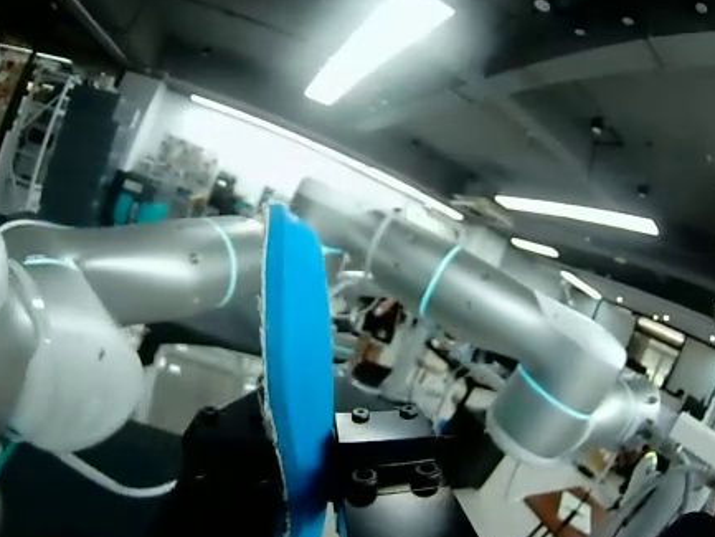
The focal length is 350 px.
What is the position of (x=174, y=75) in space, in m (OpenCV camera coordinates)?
(-2.483, -2.719, 3.842)

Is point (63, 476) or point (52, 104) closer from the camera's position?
point (63, 476)

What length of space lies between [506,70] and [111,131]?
8.484ft

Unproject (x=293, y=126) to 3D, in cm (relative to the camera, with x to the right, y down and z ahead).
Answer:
(-84.7, -195.1, 446.1)

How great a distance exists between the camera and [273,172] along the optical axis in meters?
4.668

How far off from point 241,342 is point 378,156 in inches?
162.34

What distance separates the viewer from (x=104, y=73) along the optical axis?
330.4 cm

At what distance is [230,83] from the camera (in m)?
4.119

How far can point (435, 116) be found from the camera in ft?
11.937

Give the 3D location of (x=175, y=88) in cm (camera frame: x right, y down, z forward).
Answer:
(-251.9, -258.4, 400.6)

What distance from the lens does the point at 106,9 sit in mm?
2283

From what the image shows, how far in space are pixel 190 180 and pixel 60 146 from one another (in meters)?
2.945

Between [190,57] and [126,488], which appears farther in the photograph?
[190,57]

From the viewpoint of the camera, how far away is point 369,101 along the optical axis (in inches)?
148.54

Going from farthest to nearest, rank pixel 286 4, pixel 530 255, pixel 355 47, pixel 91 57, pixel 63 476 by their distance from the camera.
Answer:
pixel 530 255
pixel 91 57
pixel 286 4
pixel 355 47
pixel 63 476

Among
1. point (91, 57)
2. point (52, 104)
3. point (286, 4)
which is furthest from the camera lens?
point (91, 57)

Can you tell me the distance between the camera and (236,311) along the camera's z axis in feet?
5.303

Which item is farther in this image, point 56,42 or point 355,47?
point 56,42

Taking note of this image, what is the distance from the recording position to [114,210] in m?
1.587

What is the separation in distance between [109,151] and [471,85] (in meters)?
2.616

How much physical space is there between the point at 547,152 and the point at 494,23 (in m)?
1.717

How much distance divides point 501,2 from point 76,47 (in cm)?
521.7

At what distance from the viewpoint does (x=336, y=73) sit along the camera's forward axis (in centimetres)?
236.7
